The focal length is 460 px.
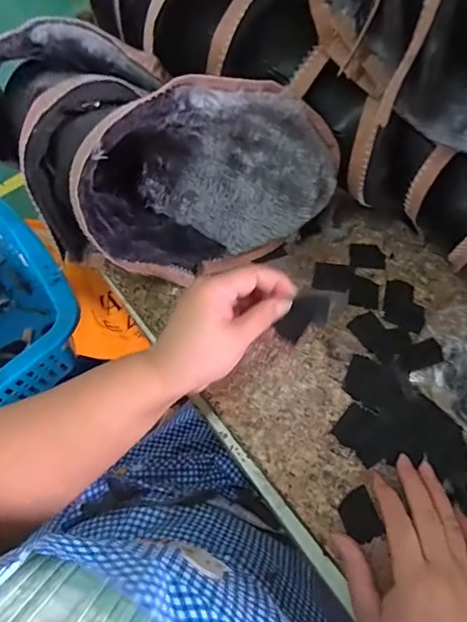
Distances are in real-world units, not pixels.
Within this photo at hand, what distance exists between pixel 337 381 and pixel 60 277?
39.7cm

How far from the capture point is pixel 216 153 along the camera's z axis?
405 millimetres

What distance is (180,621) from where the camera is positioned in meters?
0.205

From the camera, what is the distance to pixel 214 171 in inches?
16.60

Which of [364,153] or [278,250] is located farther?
[278,250]

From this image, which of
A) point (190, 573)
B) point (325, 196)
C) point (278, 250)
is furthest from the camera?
point (278, 250)

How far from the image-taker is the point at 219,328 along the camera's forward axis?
1.068 feet

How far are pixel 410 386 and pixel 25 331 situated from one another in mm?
616

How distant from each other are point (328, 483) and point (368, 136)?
0.291 meters

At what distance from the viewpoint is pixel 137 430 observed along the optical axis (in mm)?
333

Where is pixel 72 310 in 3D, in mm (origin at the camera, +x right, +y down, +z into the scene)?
(-208, 0, 595)

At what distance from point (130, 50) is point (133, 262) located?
0.200 metres

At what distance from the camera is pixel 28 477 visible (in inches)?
12.20

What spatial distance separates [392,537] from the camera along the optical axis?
1.065 feet

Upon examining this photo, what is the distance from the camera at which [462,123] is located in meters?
0.343

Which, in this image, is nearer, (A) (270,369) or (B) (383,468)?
(B) (383,468)

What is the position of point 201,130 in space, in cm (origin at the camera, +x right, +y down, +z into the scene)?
(-2.7, -15.1, 38.2)

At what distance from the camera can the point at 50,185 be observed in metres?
0.418

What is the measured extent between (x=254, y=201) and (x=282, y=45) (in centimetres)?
13.4

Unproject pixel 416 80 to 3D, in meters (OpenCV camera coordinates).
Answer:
(0.126, -0.158, 0.313)

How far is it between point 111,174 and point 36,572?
0.365 metres

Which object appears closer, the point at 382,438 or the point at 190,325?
the point at 190,325

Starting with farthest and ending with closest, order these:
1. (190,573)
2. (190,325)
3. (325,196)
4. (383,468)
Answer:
(325,196) > (383,468) > (190,325) > (190,573)
